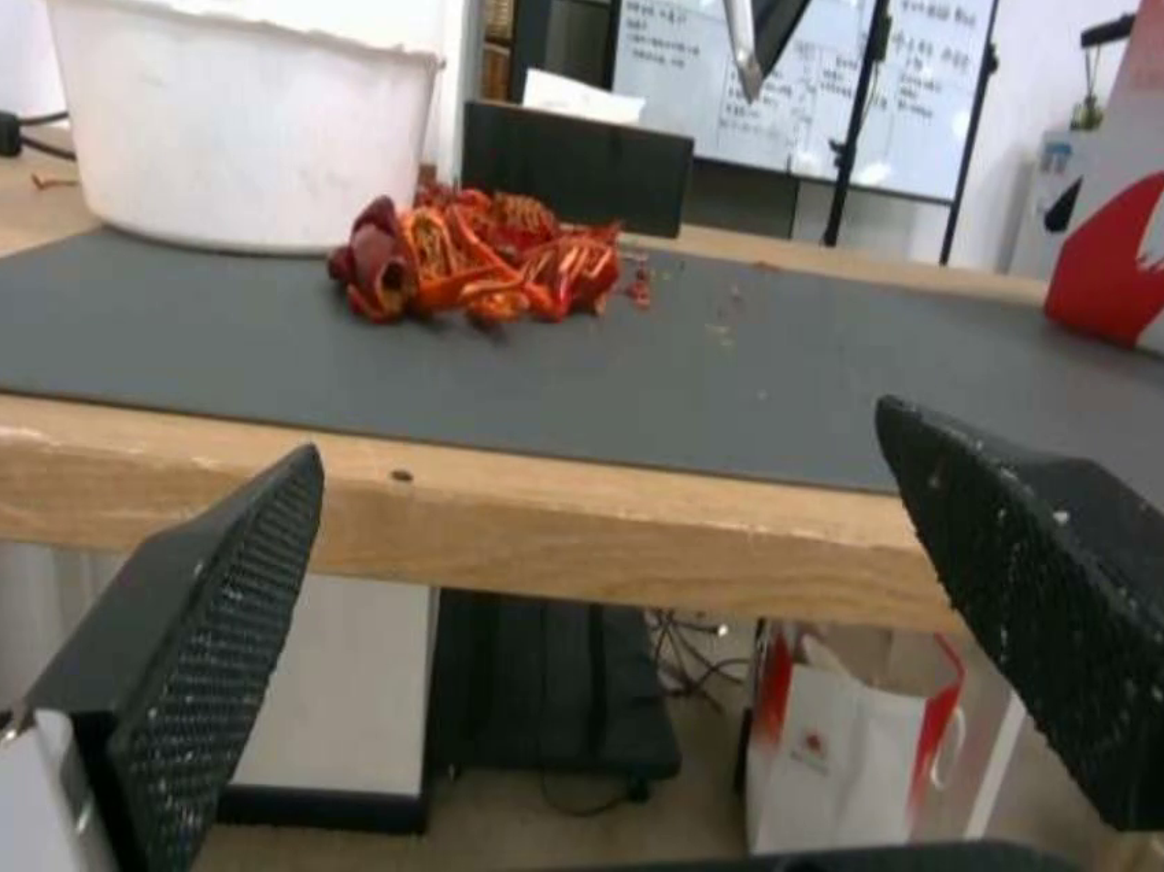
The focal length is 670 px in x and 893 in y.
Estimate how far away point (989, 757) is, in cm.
94.6
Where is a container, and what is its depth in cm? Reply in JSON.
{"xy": [236, 129], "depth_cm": 32.7}
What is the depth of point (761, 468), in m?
0.21
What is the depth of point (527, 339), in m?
0.29
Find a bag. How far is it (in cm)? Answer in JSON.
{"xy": [857, 712], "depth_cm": 97.0}
